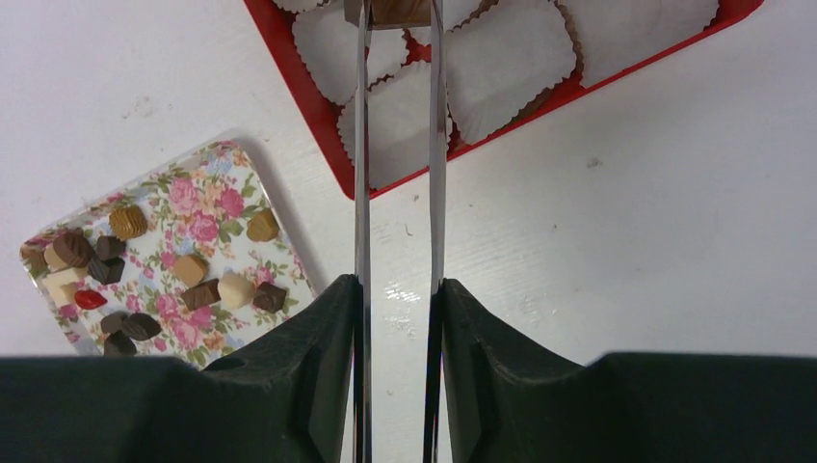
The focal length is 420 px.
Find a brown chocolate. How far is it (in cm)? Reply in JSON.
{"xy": [199, 296], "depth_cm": 37.9}
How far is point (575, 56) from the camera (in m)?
0.267
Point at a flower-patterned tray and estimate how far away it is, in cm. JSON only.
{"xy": [199, 197], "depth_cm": 36.8}
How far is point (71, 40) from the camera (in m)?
0.355
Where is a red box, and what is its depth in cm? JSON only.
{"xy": [274, 19], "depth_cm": 28.2}
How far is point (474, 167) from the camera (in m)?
0.312
